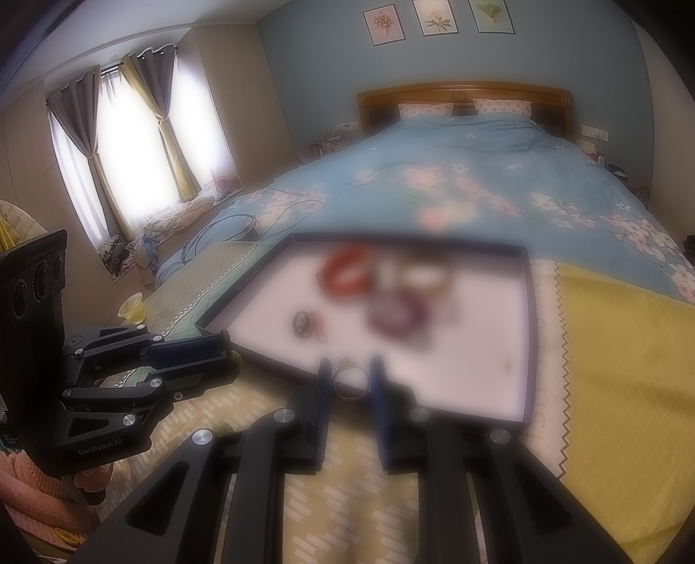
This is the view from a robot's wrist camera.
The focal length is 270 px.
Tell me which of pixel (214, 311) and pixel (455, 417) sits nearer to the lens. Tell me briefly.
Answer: Pixel (455, 417), it seems.
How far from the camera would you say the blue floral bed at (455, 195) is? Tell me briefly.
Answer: 0.565 meters, roughly.
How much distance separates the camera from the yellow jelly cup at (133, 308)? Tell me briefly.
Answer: Roughly 0.324 meters from the viewpoint.
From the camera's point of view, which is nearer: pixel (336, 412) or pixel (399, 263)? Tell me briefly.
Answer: Pretty sure it's pixel (336, 412).
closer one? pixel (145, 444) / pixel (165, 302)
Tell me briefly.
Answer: pixel (145, 444)
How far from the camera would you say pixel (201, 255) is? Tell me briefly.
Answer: The depth is 0.479 meters.
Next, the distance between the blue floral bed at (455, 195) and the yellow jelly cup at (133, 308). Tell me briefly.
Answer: 0.698 meters
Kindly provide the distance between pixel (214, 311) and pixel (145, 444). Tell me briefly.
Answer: Approximately 0.196 meters.
